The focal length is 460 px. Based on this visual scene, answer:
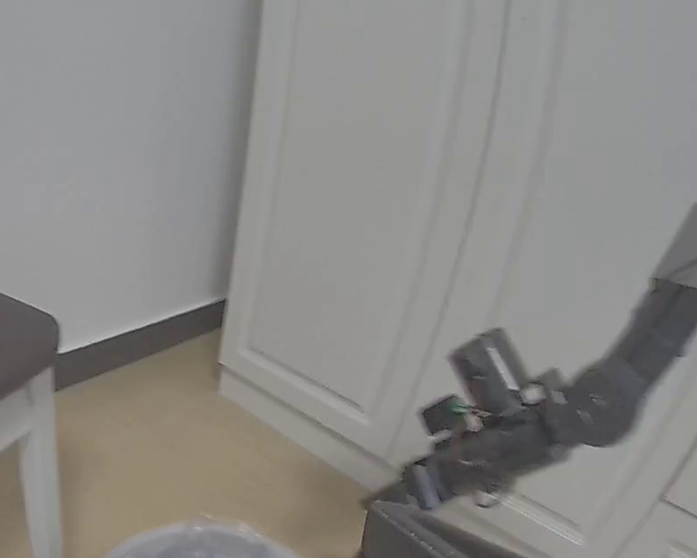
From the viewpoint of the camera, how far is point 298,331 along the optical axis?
840 mm

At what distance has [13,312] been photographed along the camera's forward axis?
0.924ft

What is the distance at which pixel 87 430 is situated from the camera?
2.435 ft

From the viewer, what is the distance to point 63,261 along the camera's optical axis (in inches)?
29.03

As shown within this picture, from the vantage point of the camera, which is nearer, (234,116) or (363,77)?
(363,77)

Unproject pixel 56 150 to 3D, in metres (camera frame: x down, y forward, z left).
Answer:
(-0.231, 0.654, 0.480)

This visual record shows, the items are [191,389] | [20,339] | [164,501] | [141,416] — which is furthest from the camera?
[191,389]

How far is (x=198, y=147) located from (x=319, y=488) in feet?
2.488

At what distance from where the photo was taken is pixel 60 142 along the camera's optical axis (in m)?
0.659

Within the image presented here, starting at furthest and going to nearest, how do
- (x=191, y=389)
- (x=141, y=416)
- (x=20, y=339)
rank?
(x=191, y=389)
(x=141, y=416)
(x=20, y=339)

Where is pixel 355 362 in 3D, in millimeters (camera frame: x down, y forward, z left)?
(139, 799, -14)

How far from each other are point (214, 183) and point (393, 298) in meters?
0.562

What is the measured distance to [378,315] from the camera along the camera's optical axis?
76.2 centimetres

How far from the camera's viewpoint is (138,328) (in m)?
0.981

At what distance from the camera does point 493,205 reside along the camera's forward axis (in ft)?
2.135

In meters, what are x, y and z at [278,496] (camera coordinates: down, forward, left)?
(0.380, 0.763, 0.102)

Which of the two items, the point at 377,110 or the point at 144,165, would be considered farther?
the point at 144,165

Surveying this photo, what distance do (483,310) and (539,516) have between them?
0.333 m

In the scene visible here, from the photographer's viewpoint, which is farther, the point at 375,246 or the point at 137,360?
the point at 137,360

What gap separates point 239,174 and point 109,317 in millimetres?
494

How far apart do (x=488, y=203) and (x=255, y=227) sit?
0.405 m

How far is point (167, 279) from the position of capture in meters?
1.022

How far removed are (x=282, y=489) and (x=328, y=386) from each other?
0.660 feet
